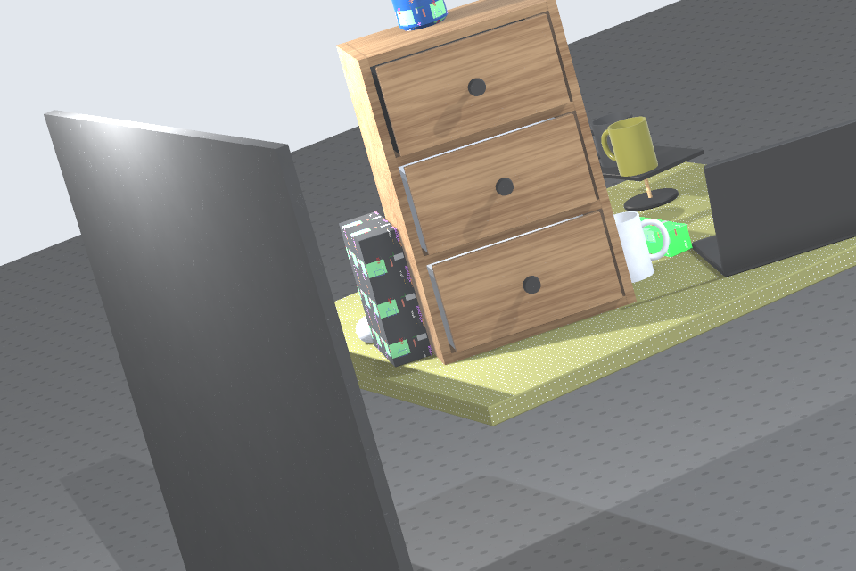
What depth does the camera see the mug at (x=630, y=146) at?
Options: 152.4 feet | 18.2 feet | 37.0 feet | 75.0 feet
18.2 feet
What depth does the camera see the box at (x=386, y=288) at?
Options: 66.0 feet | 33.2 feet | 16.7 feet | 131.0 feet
16.7 feet
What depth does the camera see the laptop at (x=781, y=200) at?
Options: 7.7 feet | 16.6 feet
16.6 feet
